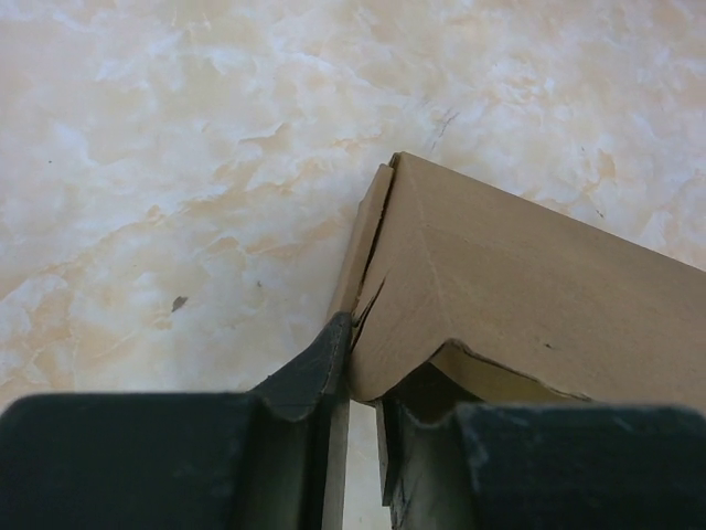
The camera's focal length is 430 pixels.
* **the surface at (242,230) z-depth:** 0.21 metres
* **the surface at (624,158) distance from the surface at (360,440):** 0.25 metres
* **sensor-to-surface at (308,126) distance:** 0.23 metres
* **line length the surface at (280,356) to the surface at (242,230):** 0.06 metres
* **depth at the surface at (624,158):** 0.29 metres
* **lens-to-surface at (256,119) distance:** 0.23 metres
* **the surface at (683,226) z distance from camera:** 0.28 metres
